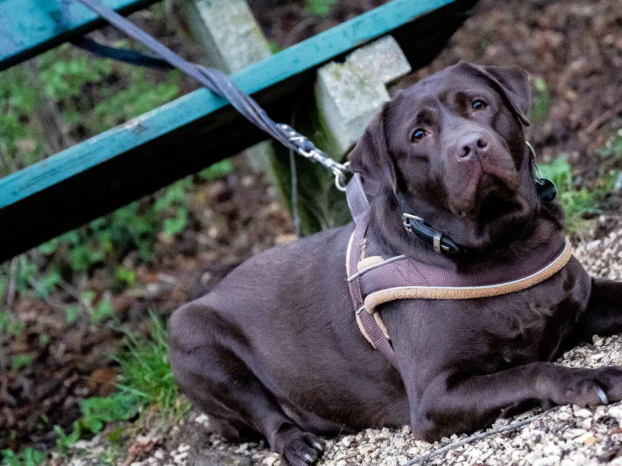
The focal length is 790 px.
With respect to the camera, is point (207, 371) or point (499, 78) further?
point (207, 371)

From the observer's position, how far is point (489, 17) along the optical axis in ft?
25.2

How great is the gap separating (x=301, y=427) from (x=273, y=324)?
519mm

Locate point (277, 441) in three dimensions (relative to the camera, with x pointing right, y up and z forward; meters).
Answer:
(-0.15, -0.93, 3.53)

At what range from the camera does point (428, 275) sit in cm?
283

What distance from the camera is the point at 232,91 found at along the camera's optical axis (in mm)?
3844

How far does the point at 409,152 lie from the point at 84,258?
4.00 m

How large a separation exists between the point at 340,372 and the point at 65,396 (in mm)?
2216

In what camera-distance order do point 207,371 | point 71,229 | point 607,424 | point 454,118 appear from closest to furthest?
point 607,424 < point 454,118 < point 207,371 < point 71,229

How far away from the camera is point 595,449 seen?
7.60 feet

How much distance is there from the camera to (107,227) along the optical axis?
642cm

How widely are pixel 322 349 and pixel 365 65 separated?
158cm

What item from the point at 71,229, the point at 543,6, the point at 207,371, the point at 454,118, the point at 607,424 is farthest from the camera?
the point at 543,6

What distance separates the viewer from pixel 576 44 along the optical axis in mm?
6994

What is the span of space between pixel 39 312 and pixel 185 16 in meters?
2.53

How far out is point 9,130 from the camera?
5.87m

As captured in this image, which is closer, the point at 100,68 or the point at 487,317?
the point at 487,317

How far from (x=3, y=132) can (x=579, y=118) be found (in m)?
4.26

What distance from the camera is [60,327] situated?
5.68 m

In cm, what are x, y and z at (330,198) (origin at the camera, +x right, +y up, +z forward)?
(12, 20, 461)

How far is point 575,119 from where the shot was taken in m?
5.78

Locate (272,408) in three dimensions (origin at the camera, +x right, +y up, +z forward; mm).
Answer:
(-178, -814, 3675)

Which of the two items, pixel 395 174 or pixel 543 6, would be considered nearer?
pixel 395 174
